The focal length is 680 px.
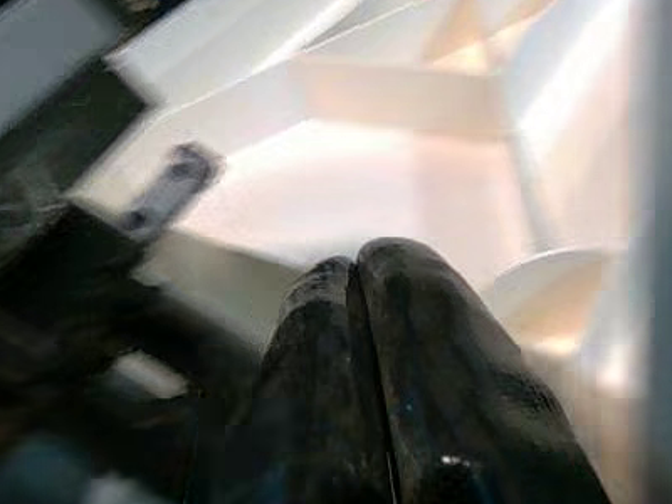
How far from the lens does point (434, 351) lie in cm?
6.8

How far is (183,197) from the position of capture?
16.2 cm

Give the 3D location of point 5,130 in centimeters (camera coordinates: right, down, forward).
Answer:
(-5.6, -2.1, 11.2)

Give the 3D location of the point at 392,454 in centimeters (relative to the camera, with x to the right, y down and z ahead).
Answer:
(0.5, 1.9, 6.5)

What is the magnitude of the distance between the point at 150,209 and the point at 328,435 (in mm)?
108

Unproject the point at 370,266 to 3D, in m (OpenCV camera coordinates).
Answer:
(0.004, 0.002, 0.086)

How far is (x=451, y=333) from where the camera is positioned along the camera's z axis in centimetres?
7.0

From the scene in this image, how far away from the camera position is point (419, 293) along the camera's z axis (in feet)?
0.25

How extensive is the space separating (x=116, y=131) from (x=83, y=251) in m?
0.03

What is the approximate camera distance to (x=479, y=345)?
70mm

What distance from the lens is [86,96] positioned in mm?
123

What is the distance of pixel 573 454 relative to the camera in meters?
0.06

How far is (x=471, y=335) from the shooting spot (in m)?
0.07

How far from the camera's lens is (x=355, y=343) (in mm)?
74
